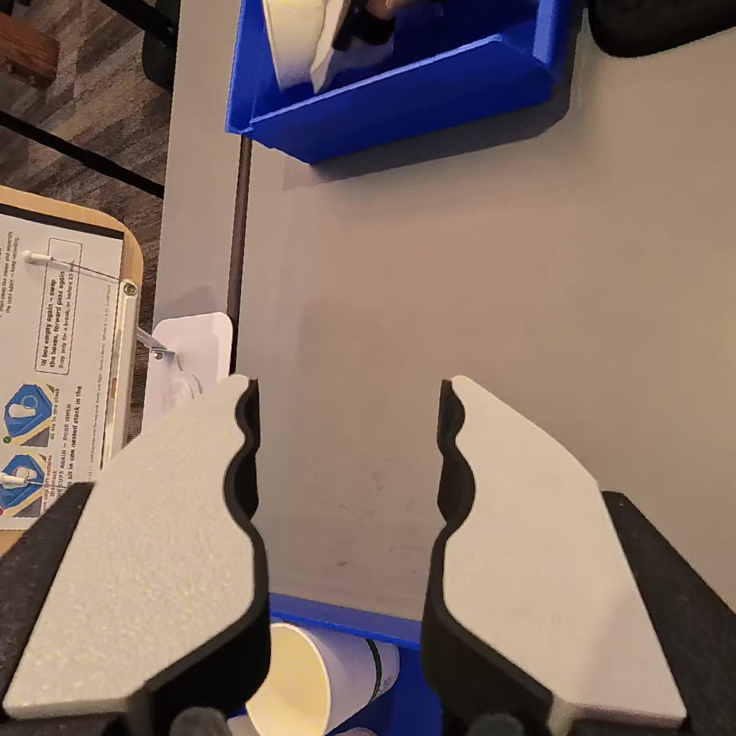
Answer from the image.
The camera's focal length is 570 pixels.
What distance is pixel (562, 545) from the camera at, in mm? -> It's about 82mm away.
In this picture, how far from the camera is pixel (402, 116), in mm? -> I'd say 510mm.
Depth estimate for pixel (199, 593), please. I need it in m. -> It's roughly 0.071m from the lens.
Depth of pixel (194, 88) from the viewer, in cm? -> 79.6cm from the camera.
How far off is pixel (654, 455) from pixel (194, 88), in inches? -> Roughly 28.8in in a straight line.
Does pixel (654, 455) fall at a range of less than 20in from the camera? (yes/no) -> Yes.
